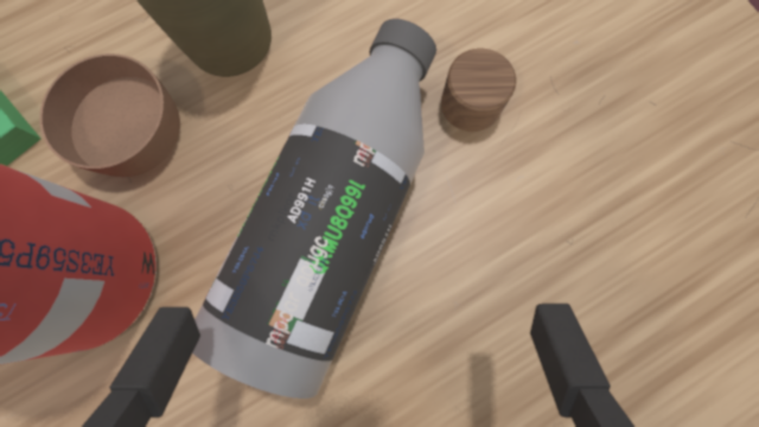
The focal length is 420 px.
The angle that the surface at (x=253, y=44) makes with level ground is 86°.
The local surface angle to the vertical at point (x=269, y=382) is 63°.
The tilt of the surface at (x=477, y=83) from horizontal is 0°.
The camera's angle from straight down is 12°.
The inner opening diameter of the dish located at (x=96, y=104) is 5.8 cm.
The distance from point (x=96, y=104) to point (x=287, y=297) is 16.5 cm.
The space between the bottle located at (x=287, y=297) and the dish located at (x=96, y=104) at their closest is 6.5 cm.
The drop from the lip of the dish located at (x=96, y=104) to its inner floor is 1.8 cm.
